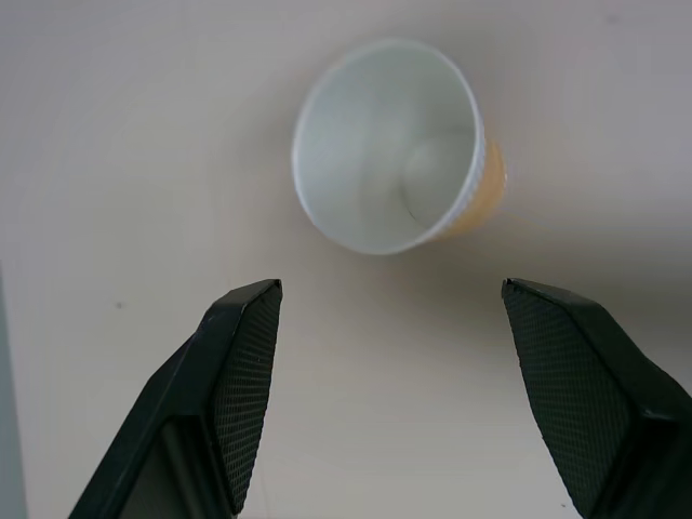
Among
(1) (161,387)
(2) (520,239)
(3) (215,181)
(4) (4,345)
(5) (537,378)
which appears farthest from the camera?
(4) (4,345)

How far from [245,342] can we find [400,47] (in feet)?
0.37

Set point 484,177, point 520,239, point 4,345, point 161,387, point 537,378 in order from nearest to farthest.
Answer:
point 161,387
point 537,378
point 484,177
point 520,239
point 4,345

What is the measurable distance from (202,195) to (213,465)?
257 millimetres

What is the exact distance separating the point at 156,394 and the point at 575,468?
0.233 ft

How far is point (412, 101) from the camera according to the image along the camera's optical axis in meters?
0.17

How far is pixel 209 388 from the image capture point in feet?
0.20

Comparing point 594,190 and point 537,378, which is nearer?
point 537,378

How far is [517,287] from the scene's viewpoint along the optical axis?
0.332 feet

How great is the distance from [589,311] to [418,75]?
111mm

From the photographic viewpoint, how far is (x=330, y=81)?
15.2 cm

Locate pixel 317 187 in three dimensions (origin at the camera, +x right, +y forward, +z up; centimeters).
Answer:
(-1.1, 16.3, 2.8)

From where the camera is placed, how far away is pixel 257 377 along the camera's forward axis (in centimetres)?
8.2

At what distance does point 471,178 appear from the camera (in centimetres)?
13.4

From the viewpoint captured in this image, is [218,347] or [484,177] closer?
[218,347]

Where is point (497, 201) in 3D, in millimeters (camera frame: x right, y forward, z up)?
(70, 198, 28)

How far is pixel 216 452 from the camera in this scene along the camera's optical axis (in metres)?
0.06

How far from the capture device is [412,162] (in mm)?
204

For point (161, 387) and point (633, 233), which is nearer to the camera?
point (161, 387)

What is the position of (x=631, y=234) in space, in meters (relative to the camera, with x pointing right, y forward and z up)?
(0.117, 0.172, 0.011)

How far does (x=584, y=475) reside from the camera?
71 millimetres

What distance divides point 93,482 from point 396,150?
6.69 inches

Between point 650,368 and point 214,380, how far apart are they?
0.218 feet
